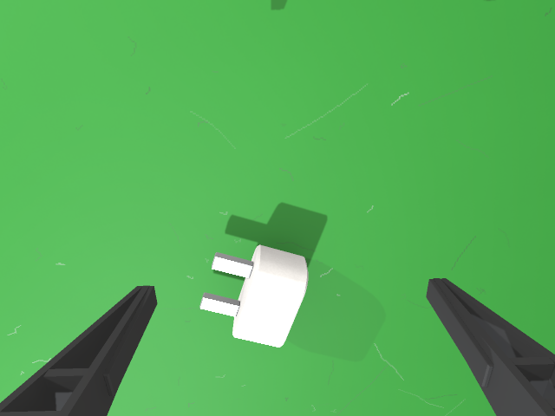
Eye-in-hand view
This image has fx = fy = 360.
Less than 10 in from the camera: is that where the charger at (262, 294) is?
yes
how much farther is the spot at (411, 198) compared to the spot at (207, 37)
~1.1 in
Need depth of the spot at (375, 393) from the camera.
~8.2 in
